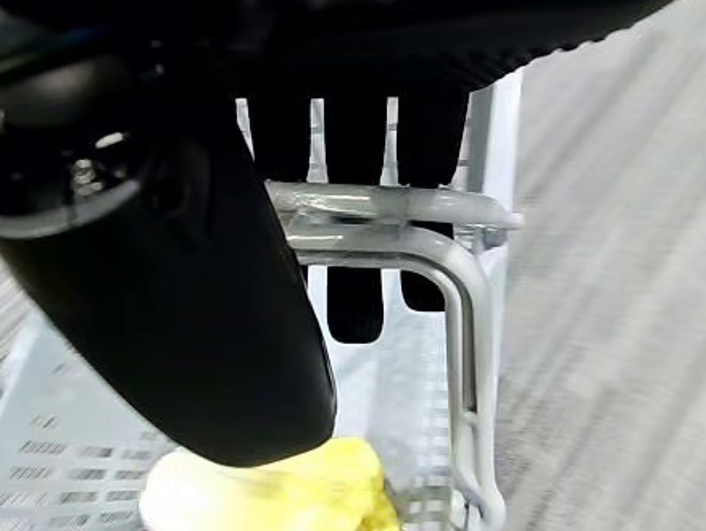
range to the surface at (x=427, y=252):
11.0cm
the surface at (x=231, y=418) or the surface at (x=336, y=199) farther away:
The surface at (x=336, y=199)
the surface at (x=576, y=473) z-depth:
58.4cm
